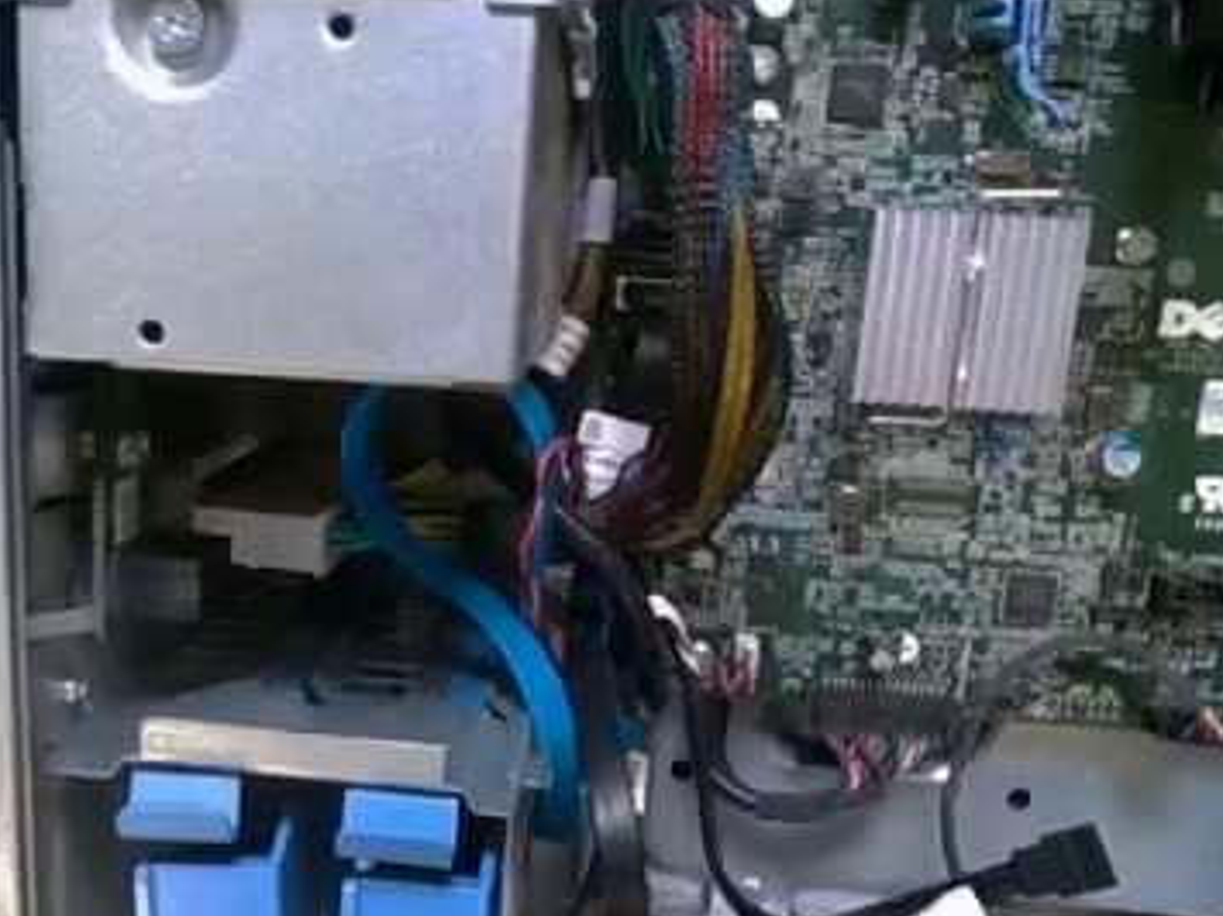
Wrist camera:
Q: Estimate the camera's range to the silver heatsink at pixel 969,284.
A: 11 inches
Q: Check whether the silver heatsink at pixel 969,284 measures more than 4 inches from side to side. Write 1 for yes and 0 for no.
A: 0
